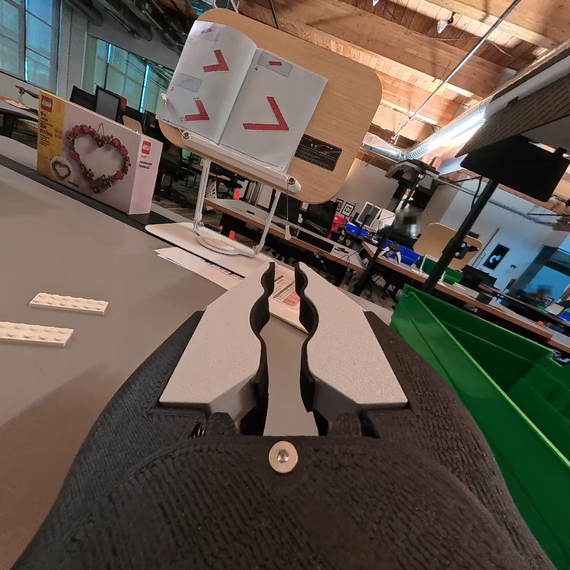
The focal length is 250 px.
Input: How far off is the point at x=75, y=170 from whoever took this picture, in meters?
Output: It's about 0.451 m away.
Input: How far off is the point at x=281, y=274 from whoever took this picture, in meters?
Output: It's about 0.499 m away.
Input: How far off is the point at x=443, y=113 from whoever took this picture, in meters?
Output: It's about 4.592 m away.
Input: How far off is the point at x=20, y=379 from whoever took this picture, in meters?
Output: It's about 0.144 m away.
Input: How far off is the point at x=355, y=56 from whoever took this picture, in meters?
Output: It's about 4.386 m away.
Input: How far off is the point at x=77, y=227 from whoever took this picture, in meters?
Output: It's about 0.339 m away.
